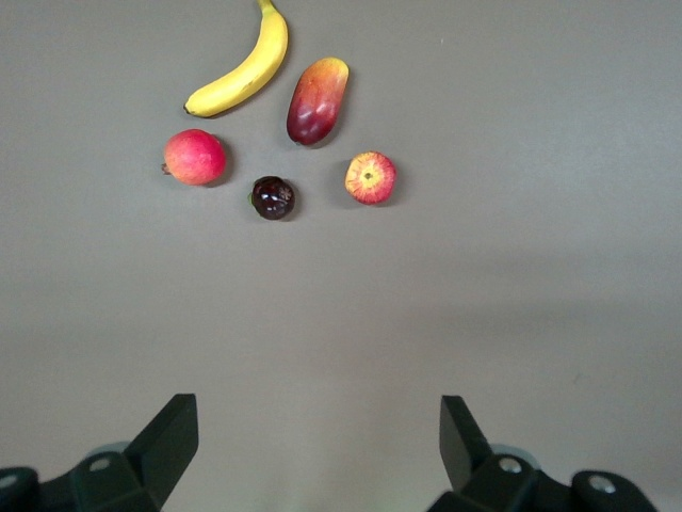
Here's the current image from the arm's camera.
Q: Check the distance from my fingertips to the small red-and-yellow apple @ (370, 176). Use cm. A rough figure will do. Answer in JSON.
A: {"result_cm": 41}
